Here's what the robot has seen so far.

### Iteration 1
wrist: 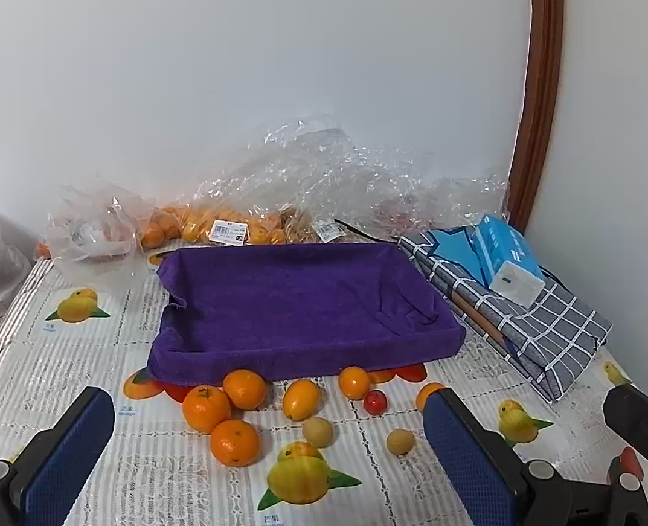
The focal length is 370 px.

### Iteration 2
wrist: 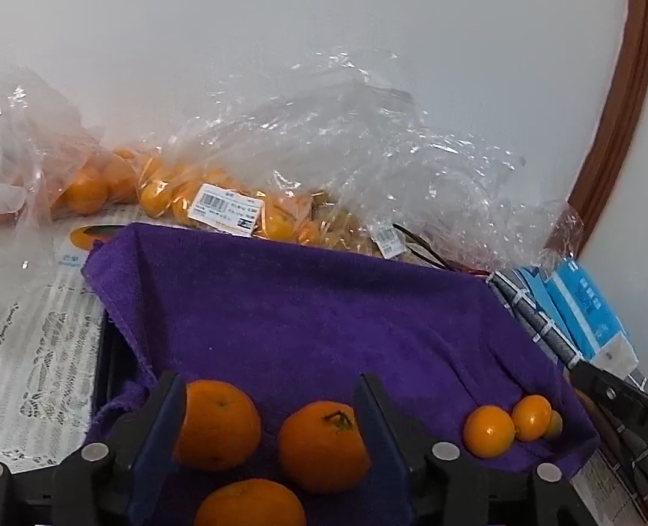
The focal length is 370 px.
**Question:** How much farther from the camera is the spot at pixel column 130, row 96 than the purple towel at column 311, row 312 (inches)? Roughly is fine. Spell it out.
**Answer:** two inches

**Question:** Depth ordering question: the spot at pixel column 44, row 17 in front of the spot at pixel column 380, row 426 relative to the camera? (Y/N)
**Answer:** N

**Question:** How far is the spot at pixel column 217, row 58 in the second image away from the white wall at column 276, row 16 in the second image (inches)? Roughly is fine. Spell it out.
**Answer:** three inches

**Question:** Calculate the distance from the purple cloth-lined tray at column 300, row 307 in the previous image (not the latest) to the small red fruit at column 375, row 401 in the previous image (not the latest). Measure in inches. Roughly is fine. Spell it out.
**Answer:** seven inches

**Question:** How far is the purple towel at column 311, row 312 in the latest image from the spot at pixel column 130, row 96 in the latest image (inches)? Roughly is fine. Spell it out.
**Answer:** eleven inches

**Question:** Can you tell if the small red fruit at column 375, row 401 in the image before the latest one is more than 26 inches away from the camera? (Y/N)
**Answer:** N

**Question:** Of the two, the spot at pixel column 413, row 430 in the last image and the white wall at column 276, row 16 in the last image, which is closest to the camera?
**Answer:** the spot at pixel column 413, row 430 in the last image

